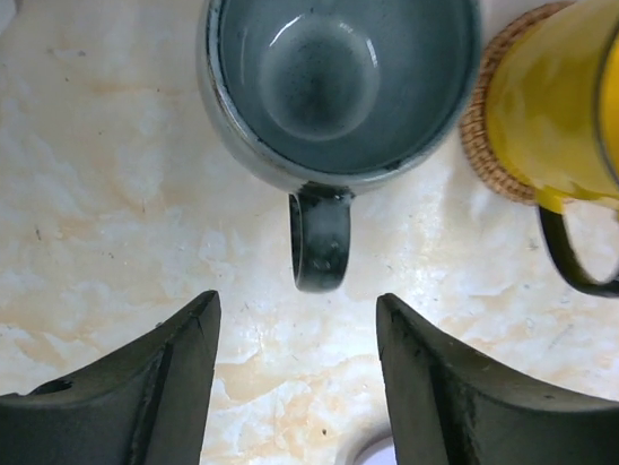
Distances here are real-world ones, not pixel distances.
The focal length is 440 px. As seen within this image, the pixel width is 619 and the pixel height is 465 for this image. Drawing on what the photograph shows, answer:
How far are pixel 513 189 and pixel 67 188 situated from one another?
8.97 inches

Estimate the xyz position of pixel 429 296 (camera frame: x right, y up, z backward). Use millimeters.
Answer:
(67, -36, -246)

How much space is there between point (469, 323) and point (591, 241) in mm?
80

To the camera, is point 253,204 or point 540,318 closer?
point 253,204

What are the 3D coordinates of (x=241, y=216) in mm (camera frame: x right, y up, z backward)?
(-35, 8, -228)

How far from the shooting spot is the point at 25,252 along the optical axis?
22.2cm

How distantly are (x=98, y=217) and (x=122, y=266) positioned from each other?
1.09 inches

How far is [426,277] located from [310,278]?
0.363 ft

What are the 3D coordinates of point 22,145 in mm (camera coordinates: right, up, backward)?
(-141, 43, -211)

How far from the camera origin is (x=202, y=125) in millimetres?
217

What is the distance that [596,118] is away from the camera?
0.140 m

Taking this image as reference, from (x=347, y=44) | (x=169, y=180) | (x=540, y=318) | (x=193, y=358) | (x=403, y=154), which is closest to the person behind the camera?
(x=193, y=358)

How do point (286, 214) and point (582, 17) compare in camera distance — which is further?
point (286, 214)

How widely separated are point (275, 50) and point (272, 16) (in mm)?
14

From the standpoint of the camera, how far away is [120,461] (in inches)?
2.60

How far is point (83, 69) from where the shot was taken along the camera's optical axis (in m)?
0.207

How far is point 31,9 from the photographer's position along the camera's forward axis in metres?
0.200

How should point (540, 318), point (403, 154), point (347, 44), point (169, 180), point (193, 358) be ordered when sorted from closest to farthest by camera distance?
point (193, 358) → point (403, 154) → point (347, 44) → point (169, 180) → point (540, 318)

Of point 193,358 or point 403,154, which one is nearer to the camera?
point 193,358

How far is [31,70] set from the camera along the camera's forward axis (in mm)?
205

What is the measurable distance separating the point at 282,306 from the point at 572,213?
0.165 m

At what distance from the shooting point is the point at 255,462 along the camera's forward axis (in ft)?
0.846

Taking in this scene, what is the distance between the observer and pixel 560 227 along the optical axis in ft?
0.678
